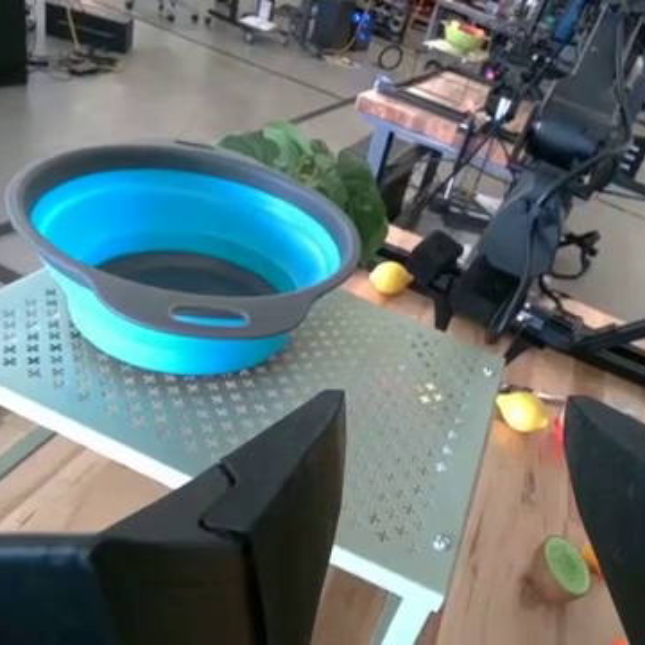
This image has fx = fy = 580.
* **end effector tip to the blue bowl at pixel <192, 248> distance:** 36.8 cm
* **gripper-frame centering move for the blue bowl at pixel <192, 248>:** left: 16.6 cm, down: 3.6 cm
